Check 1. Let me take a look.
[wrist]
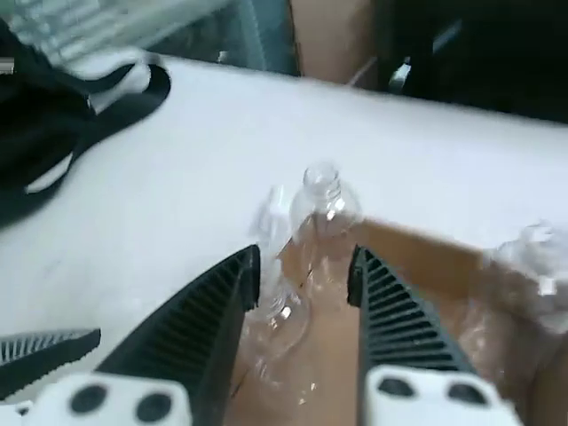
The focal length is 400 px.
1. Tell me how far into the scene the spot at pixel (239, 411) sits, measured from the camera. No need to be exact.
Around 251 mm
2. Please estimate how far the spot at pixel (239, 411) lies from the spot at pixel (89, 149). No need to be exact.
Around 434 mm
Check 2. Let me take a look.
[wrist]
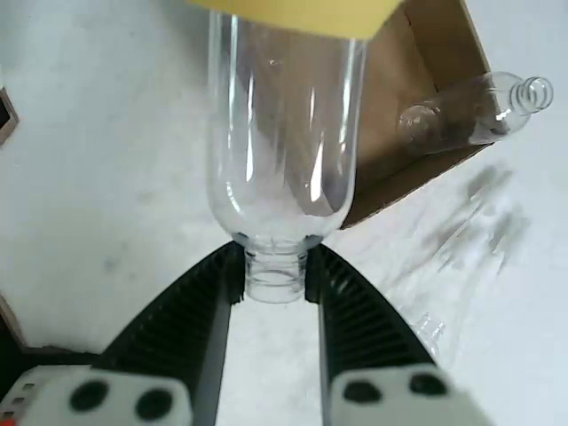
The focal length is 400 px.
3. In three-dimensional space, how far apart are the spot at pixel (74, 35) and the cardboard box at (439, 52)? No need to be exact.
Around 261 mm
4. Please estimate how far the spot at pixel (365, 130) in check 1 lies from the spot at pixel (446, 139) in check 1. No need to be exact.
Around 87 mm
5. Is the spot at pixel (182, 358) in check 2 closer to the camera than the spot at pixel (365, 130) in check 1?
Yes
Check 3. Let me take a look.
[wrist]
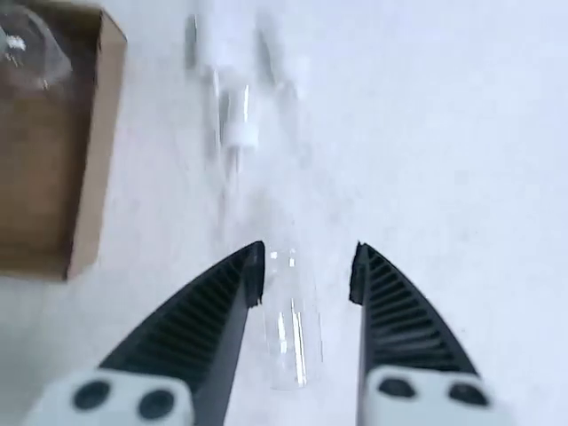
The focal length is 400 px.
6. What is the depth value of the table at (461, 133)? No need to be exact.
Around 299 mm
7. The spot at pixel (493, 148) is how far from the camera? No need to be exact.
Around 303 mm
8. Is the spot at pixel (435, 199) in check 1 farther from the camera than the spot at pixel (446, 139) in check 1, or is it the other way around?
The spot at pixel (446, 139) in check 1
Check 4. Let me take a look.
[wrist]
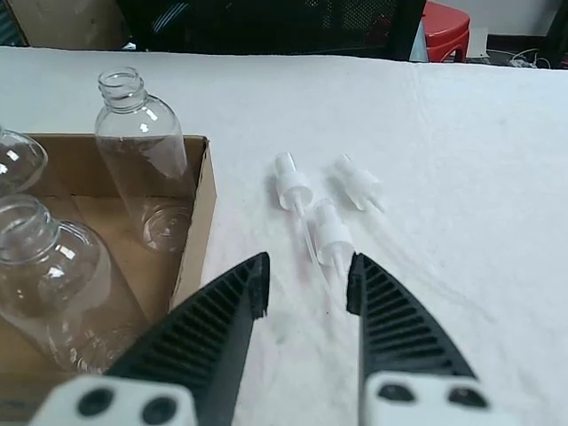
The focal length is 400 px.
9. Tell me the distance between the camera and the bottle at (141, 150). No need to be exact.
Around 198 mm
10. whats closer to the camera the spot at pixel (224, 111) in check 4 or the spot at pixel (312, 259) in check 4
The spot at pixel (312, 259) in check 4
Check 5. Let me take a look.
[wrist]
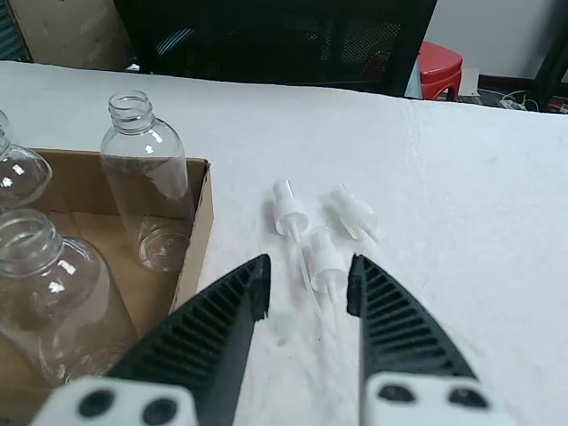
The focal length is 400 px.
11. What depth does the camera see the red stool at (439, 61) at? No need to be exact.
Around 991 mm
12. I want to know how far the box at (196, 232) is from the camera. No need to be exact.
Around 234 mm
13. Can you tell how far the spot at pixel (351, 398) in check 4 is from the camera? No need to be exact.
Around 197 mm
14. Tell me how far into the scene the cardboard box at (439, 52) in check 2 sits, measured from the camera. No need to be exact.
Around 310 mm
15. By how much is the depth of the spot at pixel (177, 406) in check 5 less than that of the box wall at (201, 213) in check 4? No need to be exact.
167 mm
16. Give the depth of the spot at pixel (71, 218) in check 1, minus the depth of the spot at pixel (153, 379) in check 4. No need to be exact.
365 mm
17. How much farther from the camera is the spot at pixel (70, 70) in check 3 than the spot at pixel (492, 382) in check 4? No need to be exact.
52 mm
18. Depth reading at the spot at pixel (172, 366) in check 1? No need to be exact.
Around 87 mm
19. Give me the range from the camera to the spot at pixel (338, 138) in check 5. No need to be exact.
Around 389 mm
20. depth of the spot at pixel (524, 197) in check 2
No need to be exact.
Around 396 mm
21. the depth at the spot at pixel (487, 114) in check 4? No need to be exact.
Around 369 mm
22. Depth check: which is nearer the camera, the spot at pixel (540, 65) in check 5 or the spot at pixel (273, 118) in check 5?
The spot at pixel (273, 118) in check 5
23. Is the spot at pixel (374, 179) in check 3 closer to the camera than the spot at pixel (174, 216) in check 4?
No
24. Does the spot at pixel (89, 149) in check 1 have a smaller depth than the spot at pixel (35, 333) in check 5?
No
